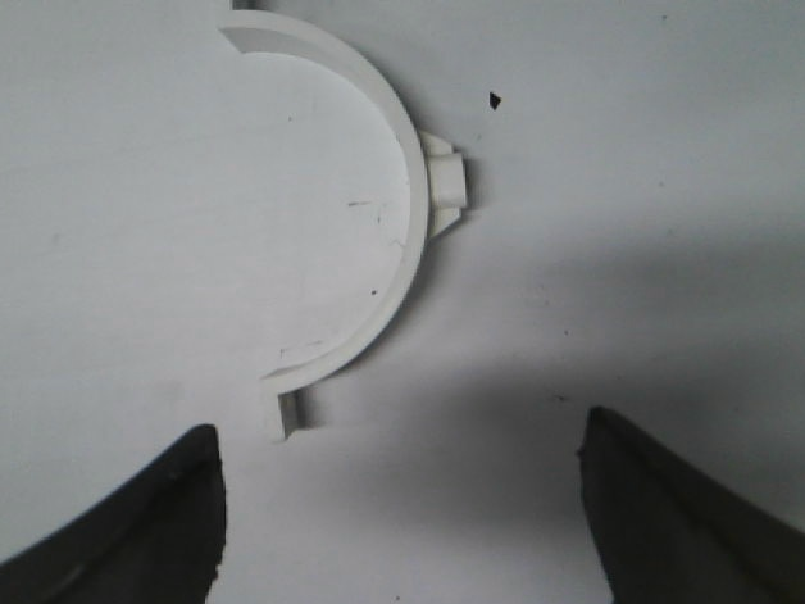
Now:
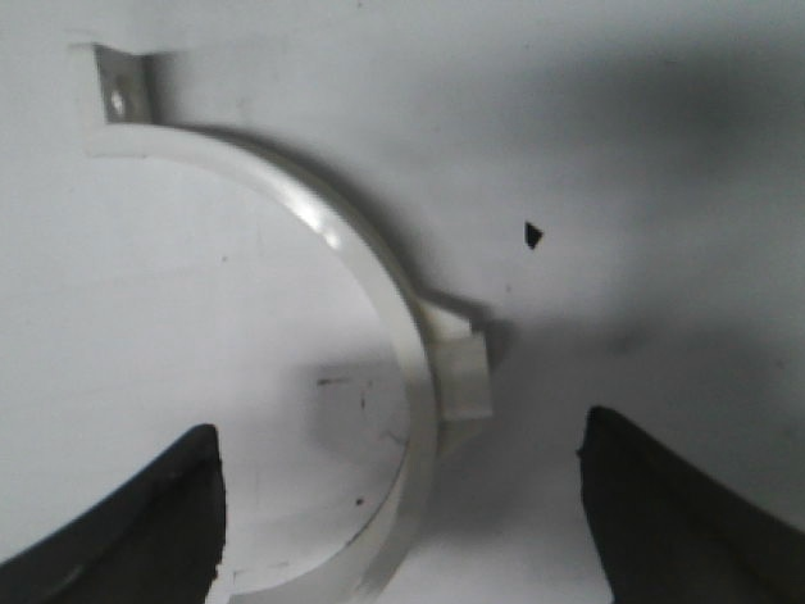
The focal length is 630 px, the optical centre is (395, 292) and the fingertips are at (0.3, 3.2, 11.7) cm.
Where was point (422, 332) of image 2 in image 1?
[421, 147]
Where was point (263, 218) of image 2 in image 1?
[320, 88]
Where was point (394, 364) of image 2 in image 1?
[402, 189]
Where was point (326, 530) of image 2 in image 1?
[349, 314]
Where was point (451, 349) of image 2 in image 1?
[439, 159]
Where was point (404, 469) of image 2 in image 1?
[404, 260]
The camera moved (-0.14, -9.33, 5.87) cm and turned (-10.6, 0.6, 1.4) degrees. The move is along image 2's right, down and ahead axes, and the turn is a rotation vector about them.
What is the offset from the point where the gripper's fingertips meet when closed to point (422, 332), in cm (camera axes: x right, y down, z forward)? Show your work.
Same point in image 1: (421, 147)
Lens distortion: small
Corrected for the turn = (421, 147) rotated by (10.6, -0.6, -1.4) degrees = (411, 17)
Shift in y = 17 − 332 = -315 px
Pixels from centre = 17 − 292 = -275 px
Depth = (focal length × move down − pixels from centre × move ahead) ÷ shift = (630 × (-9.33) − (-275) × 5.87) ÷ (-315) = (-5877.9 − (-1614.25)) ÷ (-315) = -4263.65 ÷ (-315) = 13.5 cm
Right of the camera = (x − centre x) × depth ÷ focal length = (422 − 395) × 13.5 ÷ 630 = 0.6 cm
Down from the camera = (y − centre y) × depth ÷ focal length = (332 − 292) × 13.5 ÷ 630 = 0.9 cm
Offset = (right, down, depth) − fingertips = (0.6, 0.9, 13.5) − (0.3, 3.2, 11.7) = (0.3, -2.3, 1.8) cm
Between the fingers? no
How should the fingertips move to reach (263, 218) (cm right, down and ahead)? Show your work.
Same point in image 1: (320, 88)
Lens distortion: small
Corrected for the turn = (320, 88) rotated by (10.6, -0.6, -1.4) degrees = (300, -49)
Shift in y = -49 − 218 = -267 px
Pixels from centre = -49 − 292 = -341 px
Depth = (focal length × move down − pixels from centre × move ahead) ÷ shift = (630 × (-9.33) − (-341) × 5.87) ÷ (-267) = (-5877.9 − (-2001.67)) ÷ (-267) = -3876.23 ÷ (-267) = 14.5 cm
Right of the camera = (x − centre x) × depth ÷ focal length = (263 − 395) × 14.5 ÷ 630 = -3.0 cm
Down from the camera = (y − centre y) × depth ÷ focal length = (218 − 292) × 14.5 ÷ 630 = -1.7 cm
Offset = (right, down, depth) − fingertips = (-3.0, -1.7, 14.5) − (0.3, 3.2, 11.7) = (-3.3, -4.9, 2.8) cm
Between the fingers? no
